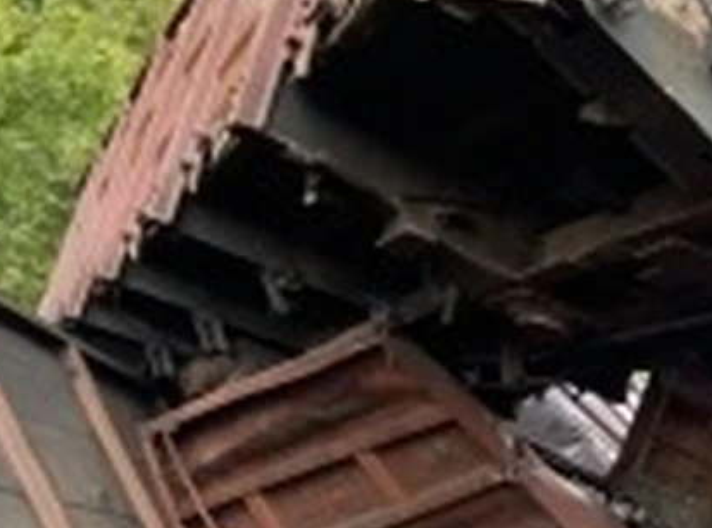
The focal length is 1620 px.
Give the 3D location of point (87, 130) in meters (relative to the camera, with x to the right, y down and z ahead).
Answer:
(-2.81, -1.40, 17.04)

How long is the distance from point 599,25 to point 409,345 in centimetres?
260

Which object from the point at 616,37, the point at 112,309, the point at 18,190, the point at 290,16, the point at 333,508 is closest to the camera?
the point at 616,37

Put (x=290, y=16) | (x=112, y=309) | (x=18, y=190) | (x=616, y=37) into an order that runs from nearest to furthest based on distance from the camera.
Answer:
(x=616, y=37), (x=290, y=16), (x=112, y=309), (x=18, y=190)

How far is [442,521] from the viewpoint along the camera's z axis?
6401 millimetres

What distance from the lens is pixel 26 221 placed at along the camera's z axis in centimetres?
1615

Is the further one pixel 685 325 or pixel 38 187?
pixel 38 187

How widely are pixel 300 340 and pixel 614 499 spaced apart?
1.68m

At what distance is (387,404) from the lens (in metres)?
6.48

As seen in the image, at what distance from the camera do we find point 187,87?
8.14m

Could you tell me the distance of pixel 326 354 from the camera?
6.56 metres

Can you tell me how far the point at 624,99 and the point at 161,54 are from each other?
22.8 feet

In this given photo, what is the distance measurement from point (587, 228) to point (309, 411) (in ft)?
5.99

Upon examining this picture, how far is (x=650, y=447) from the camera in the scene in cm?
692

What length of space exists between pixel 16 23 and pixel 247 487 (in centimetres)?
1385

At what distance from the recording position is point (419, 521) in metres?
6.43

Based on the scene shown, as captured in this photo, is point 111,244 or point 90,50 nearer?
point 111,244

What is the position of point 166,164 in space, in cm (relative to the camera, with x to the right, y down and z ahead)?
(-84, -44, 722)

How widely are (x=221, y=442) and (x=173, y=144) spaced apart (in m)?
1.38

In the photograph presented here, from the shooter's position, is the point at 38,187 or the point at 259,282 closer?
the point at 259,282

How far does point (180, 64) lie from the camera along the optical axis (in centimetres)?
914

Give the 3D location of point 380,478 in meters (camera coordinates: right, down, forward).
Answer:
(0.10, 0.87, 6.54)

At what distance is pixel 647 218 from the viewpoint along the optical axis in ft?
16.5
